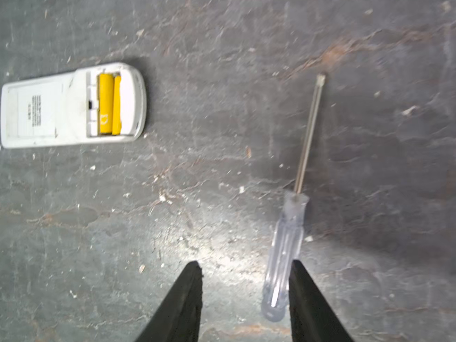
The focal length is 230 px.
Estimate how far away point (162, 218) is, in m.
0.180
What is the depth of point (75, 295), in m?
0.200
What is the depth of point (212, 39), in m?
0.174
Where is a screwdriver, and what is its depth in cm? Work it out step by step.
Location: (289, 231)
Edge pixels: (269, 320), (323, 74)
Span in pixels = √((323 - 269)² + (320 - 74)²) = 252 px
Physical span ≈ 15.6 cm
Distance = focal length × physical span / span in pixels = 230 × 15.6 / 252 = 14.2 cm
